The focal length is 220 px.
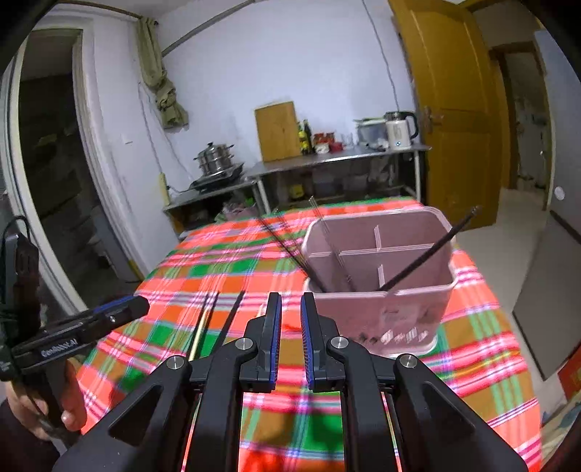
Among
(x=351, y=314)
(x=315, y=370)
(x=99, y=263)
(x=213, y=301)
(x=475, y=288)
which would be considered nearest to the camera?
(x=315, y=370)

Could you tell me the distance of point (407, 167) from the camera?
139.9cm

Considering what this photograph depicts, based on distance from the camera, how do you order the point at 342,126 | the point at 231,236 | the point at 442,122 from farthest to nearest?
the point at 342,126
the point at 442,122
the point at 231,236

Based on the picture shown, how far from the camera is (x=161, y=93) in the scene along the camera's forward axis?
4.178ft

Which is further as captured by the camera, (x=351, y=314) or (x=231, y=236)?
(x=231, y=236)

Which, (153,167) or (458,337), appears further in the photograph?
(153,167)

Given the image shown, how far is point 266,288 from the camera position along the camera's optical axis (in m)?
0.39

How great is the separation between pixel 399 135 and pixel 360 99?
53.9 centimetres

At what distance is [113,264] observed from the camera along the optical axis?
1785 mm

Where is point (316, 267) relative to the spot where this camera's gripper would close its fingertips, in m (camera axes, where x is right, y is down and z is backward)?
(0.028, -0.013, -0.098)

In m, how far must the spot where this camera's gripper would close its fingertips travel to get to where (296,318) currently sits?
0.20

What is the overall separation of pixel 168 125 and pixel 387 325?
197.9 centimetres

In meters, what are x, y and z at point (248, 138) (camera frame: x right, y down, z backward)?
(-0.306, -0.821, -1.600)

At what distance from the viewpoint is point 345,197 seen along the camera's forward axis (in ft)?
5.12

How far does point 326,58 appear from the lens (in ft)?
4.01

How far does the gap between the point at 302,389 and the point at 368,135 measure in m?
1.55

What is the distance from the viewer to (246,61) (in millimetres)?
1277

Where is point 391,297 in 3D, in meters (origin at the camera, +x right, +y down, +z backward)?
(0.089, 0.046, -0.174)

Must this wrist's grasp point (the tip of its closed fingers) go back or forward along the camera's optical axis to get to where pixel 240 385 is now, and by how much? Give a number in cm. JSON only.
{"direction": "back", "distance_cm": 6.7}

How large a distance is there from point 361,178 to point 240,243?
126.1cm

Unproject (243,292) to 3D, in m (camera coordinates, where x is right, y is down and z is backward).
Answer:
(-0.080, 0.088, -0.393)

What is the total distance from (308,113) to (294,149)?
305mm

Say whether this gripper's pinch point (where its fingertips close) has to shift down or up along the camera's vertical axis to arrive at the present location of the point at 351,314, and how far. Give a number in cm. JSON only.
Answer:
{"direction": "down", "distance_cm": 3.0}

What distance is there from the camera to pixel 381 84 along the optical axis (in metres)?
1.27

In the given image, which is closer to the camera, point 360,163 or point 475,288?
point 475,288

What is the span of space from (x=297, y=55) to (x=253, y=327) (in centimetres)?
184.1

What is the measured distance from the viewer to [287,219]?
0.64 m
